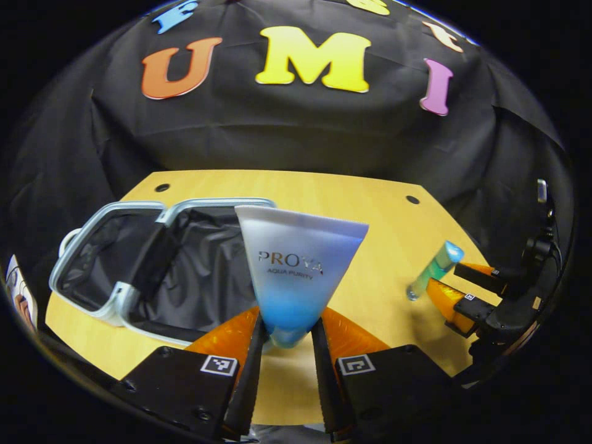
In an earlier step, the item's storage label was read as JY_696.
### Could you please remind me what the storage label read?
The storage label read JY_696.

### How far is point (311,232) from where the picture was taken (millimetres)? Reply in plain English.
That's 78 mm.

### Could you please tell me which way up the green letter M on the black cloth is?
The letter M on the black cloth is upright, but it is yellow rather than green.

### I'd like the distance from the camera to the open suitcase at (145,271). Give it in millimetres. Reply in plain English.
Maybe 248 mm.

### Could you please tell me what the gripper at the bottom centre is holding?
It is holding a white tube that fades to blue.

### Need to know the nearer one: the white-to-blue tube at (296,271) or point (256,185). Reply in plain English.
The white-to-blue tube at (296,271) is the nearer one.

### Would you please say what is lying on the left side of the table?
It is an open case with a pale rim and a dark lining.

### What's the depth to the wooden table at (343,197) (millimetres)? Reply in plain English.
547 mm or so.

